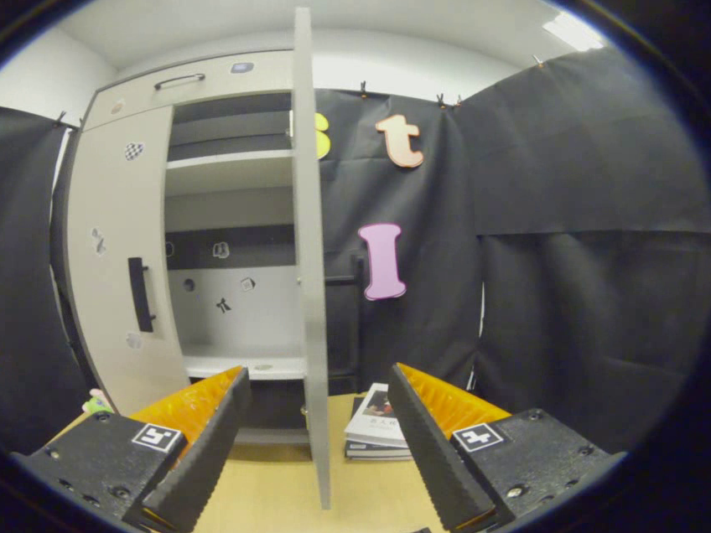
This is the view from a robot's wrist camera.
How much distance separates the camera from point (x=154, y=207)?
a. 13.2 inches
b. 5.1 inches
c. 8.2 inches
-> a
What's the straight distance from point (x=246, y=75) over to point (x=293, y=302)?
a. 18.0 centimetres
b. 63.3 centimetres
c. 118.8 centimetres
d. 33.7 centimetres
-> b
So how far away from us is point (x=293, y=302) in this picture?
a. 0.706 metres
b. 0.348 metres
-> a
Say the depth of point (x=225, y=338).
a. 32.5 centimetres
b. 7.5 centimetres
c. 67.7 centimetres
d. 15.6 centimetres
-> c
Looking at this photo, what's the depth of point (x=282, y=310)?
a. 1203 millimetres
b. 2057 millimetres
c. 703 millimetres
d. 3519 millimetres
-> c
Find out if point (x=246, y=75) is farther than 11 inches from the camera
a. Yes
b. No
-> a
